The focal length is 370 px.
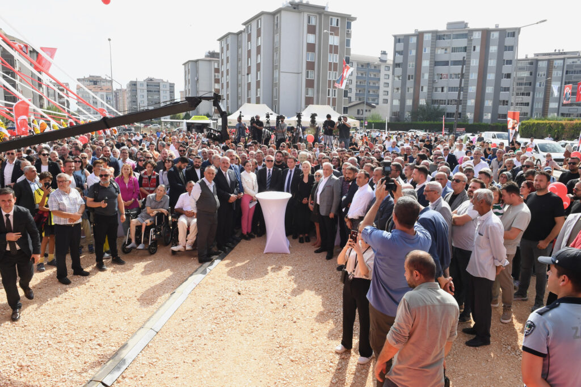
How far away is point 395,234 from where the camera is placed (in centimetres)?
327

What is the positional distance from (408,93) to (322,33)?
28888 mm

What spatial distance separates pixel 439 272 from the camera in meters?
3.84

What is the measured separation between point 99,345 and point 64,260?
2.40 meters

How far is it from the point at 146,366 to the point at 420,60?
74780 mm

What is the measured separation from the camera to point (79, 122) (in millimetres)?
14086

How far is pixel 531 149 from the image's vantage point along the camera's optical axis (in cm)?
1841

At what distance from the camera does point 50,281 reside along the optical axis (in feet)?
21.5

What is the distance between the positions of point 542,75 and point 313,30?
2027 inches

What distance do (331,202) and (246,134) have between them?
13.9 metres

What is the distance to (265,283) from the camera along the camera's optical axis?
6.52m

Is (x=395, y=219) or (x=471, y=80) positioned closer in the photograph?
(x=395, y=219)

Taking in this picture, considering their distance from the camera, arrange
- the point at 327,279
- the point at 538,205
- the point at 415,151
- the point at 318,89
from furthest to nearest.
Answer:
the point at 318,89, the point at 415,151, the point at 327,279, the point at 538,205

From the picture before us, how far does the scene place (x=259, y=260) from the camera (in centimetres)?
768

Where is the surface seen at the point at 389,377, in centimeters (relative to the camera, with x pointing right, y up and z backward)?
(75, -140, -283)

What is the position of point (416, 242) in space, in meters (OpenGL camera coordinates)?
(1.10, -0.43, -3.26)

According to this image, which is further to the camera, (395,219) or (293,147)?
(293,147)

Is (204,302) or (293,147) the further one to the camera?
(293,147)

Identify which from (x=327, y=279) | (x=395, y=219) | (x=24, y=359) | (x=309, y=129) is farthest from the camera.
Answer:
(x=309, y=129)

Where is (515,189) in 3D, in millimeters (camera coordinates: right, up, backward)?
(3005, 49, -4977)

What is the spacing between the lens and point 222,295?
600 cm

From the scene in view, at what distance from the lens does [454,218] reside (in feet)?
16.4

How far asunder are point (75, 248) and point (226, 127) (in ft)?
13.0
